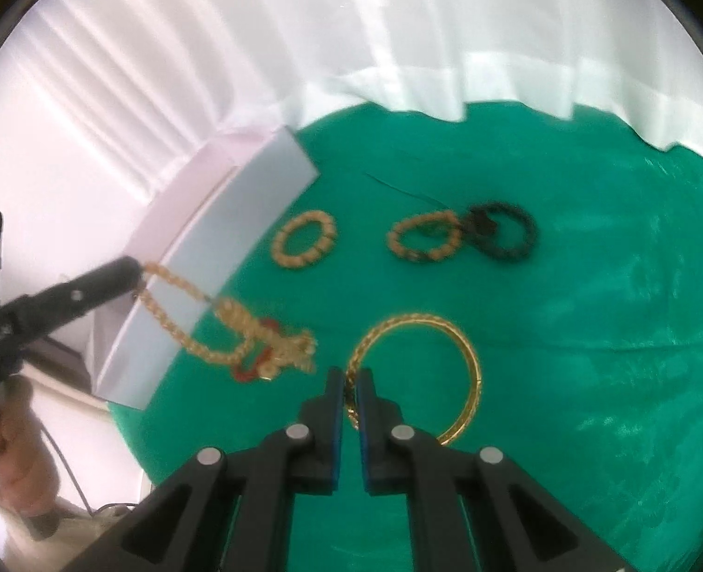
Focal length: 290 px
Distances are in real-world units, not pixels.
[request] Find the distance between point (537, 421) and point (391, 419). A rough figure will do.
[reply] 15 cm.
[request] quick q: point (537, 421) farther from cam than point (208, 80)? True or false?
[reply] False.
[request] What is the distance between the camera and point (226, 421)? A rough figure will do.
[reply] 27 cm.
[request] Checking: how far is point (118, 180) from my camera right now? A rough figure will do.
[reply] 79 cm.
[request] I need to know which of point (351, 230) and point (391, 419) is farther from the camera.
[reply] Point (351, 230).
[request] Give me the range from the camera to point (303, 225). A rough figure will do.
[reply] 37 cm.
